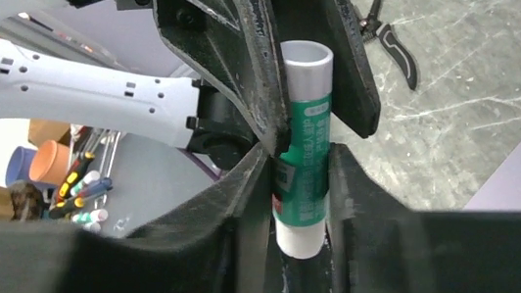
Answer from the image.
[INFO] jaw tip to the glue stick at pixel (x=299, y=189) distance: 17 mm
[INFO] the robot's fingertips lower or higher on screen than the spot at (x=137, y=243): higher
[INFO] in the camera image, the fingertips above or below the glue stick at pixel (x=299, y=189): above
